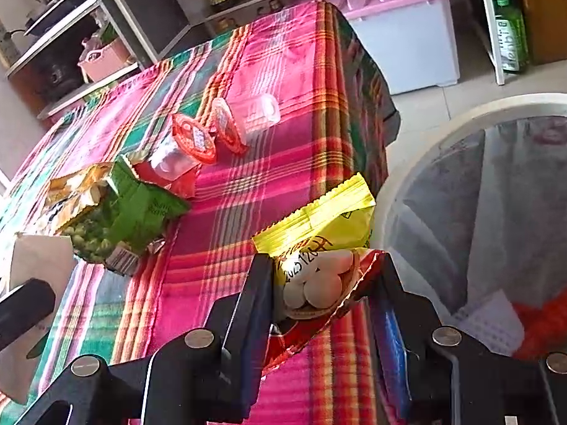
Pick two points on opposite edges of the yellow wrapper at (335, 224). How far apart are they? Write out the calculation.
Real span ≈ 3.8 cm
Endpoints: (275, 261), (374, 202)
Span in the image = √((374 - 275)² + (261 - 202)²) = 115 px
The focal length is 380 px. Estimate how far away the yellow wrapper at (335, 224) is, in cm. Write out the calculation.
Distance from the camera = focal length · real span / span in the image = 380 · 3.8 / 115 = 12.6 cm
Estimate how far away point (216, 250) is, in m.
0.22
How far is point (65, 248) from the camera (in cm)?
16.2
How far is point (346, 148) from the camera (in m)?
0.25
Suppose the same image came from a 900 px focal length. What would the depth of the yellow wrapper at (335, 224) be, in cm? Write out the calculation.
Distance from the camera = focal length · real span / span in the image = 900 · 3.8 / 115 = 29.7 cm
